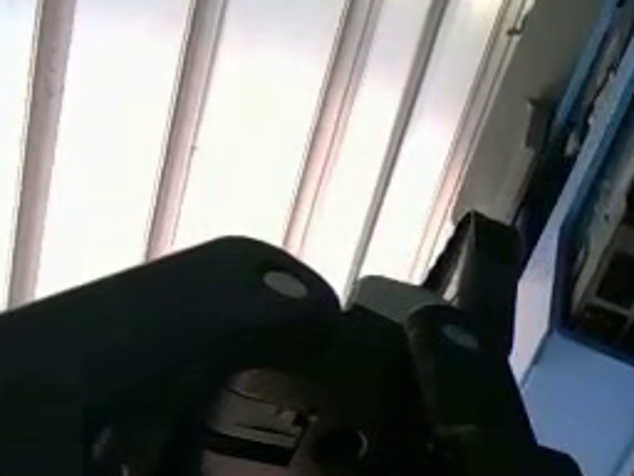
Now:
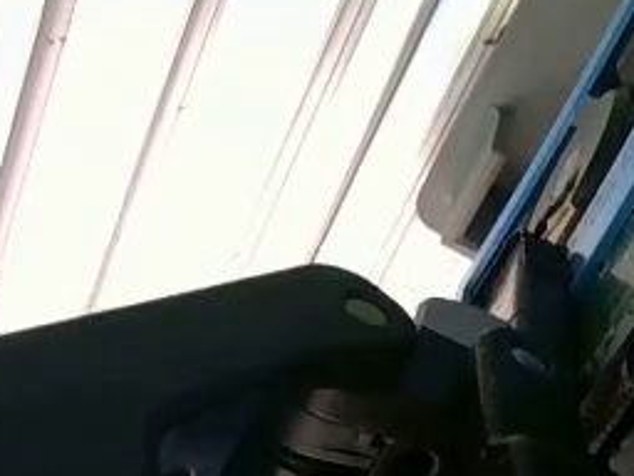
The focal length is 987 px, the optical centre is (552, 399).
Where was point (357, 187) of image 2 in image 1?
[386, 212]
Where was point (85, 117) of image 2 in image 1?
[94, 170]
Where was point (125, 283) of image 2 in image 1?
hidden
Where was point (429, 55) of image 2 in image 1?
[447, 59]
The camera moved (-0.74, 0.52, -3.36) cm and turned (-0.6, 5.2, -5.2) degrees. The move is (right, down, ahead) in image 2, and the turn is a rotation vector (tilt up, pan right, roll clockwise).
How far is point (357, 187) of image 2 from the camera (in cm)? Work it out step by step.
In image 1: (386, 212)
Lens distortion: small
Without the rotation = (386, 212) rotated by (0.6, -5.2, 5.2) degrees = (311, 179)
Disparity in x = 311 - 357 = -46 px
Pixels from centre = 311 - 552 = -241 px
Depth = (focal length * move right - pixels from centre * move ahead) / disparity = (987 * (-0.74) - (-241) * (-3.36)) / (-46) = (-730.38 - 809.76) / (-46) = -1540.14 / (-46) = 33.5 cm
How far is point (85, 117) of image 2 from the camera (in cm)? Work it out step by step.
In image 1: (94, 170)
Lens distortion: small
Without the rotation = (94, 170) rotated by (0.6, -5.2, 5.2) degrees = (3, 101)
Disparity in x = 3 - 85 = -82 px
Pixels from centre = 3 - 552 = -549 px
Depth = (focal length * move right - pixels from centre * move ahead) / disparity = (987 * (-0.74) - (-549) * (-3.36)) / (-82) = (-730.38 - 1844.64) / (-82) = -2575.02 / (-82) = 31.4 cm
